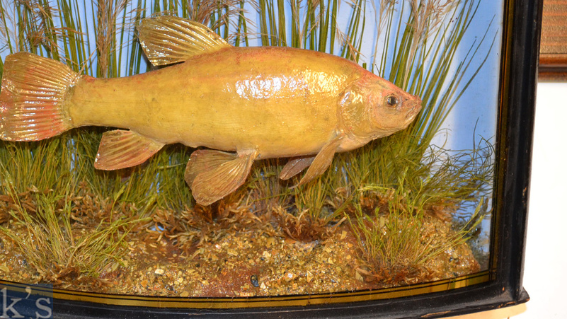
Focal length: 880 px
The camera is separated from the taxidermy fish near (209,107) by 92.6 centimeters.
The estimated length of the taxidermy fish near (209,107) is 44.4 centimeters.
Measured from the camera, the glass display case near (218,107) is 92.5 centimeters away.
